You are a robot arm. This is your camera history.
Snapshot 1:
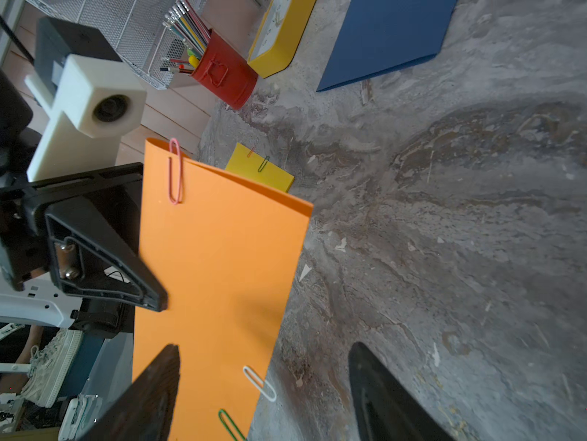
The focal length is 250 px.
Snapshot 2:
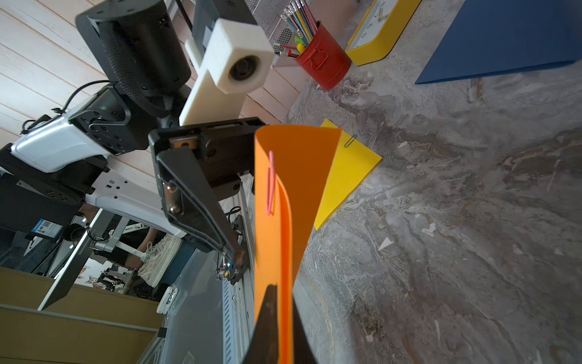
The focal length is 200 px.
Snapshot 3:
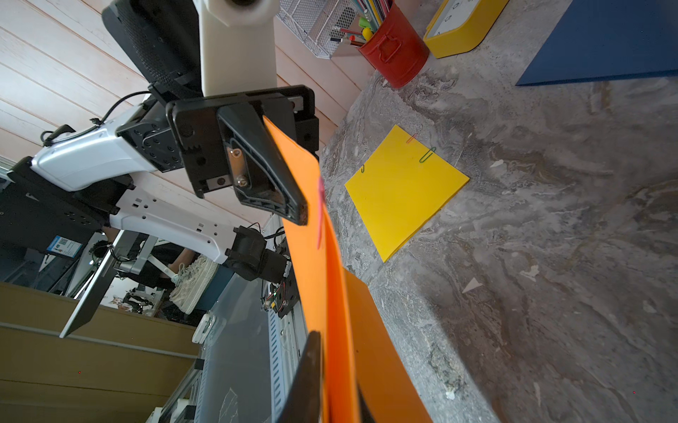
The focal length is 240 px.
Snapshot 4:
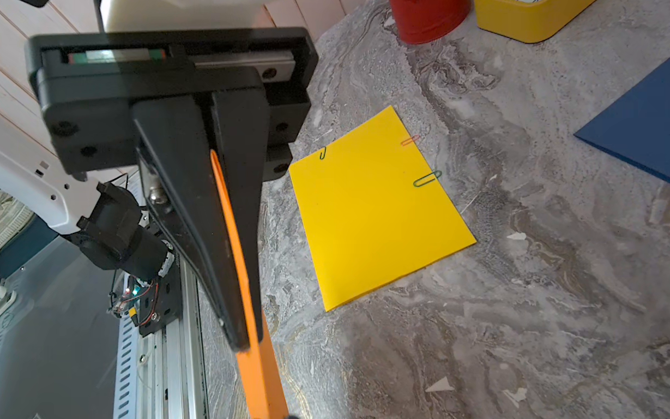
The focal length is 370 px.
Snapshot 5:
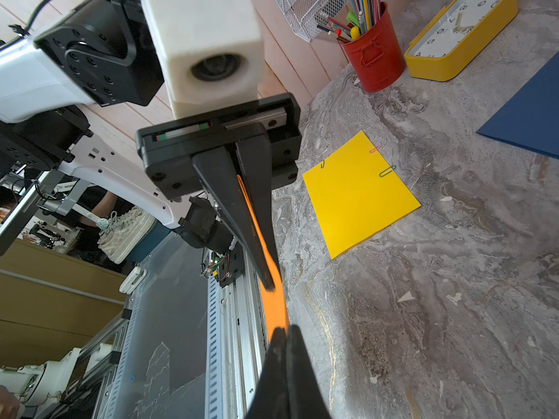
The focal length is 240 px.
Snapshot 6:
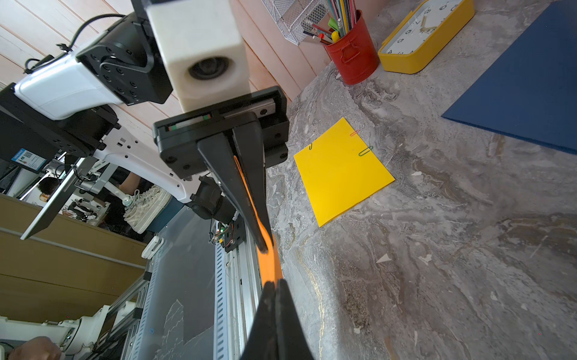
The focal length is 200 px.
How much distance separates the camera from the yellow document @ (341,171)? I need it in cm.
40.9cm.
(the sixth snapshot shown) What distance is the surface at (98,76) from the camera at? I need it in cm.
21.5cm.
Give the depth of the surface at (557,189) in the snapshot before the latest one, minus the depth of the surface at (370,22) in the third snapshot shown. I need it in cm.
-18.2cm.
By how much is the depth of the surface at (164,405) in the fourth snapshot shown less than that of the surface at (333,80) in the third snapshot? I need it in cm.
27.7cm.
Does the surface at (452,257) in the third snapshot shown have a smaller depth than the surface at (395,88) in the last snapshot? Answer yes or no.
Yes.
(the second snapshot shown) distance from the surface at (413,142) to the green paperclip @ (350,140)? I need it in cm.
11.9cm.
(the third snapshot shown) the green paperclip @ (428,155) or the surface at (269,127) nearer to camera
The surface at (269,127).
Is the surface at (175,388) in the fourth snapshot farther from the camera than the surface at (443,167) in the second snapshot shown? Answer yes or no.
Yes.
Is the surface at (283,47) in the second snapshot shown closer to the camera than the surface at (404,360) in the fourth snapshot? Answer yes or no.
No.
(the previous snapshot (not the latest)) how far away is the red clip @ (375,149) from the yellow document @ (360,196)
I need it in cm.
9.4cm.
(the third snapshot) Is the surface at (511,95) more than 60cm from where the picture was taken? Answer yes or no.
No.
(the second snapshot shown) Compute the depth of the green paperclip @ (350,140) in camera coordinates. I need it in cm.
38.1cm.
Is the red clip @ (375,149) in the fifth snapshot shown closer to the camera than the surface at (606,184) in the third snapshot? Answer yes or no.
No.
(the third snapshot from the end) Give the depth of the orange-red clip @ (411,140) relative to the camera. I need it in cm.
44.0cm.
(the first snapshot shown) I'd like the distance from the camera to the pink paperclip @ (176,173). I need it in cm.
11.0cm.
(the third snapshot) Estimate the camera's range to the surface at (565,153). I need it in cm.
22.1cm.
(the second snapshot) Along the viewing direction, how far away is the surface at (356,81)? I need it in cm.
45.4cm.
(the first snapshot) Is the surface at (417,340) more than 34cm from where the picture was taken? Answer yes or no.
No.
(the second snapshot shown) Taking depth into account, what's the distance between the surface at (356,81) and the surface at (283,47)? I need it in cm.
21.7cm.
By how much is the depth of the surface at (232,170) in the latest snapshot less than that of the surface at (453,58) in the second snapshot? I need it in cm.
14.7cm.
